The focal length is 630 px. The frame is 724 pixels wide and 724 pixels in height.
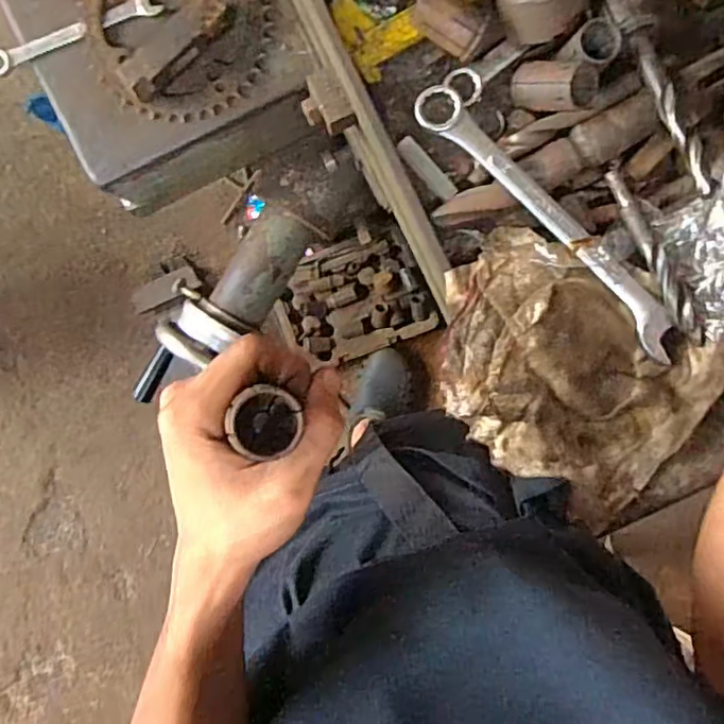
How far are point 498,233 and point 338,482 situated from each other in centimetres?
23.5

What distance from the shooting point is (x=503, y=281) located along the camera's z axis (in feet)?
1.47

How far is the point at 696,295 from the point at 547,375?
4.55 inches

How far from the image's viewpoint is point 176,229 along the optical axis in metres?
1.42

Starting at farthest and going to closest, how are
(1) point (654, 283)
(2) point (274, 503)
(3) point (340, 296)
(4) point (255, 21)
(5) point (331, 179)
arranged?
1. (3) point (340, 296)
2. (5) point (331, 179)
3. (4) point (255, 21)
4. (1) point (654, 283)
5. (2) point (274, 503)

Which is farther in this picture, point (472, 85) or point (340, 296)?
point (340, 296)

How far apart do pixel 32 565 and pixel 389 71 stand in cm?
138.4

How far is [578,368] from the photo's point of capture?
44.4 cm

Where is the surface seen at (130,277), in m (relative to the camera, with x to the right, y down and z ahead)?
(-0.520, -0.189, 1.418)

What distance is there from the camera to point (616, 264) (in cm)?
43.7

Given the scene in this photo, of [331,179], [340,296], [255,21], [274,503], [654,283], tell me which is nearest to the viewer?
[274,503]

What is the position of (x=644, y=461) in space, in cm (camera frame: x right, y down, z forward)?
(20.9, 7.3, 47.0)

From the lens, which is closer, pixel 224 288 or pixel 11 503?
pixel 224 288

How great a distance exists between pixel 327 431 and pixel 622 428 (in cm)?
28.3

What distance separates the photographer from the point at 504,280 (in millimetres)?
447

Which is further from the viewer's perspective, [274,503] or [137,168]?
[137,168]

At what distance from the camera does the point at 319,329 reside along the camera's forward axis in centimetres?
134.3

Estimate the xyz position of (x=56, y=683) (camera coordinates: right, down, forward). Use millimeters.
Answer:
(-692, 729, 1435)

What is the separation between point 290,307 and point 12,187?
0.68 metres

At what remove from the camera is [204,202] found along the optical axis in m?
1.39

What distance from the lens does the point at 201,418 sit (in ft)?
0.86

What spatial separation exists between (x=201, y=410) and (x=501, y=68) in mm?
353

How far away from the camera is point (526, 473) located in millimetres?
477
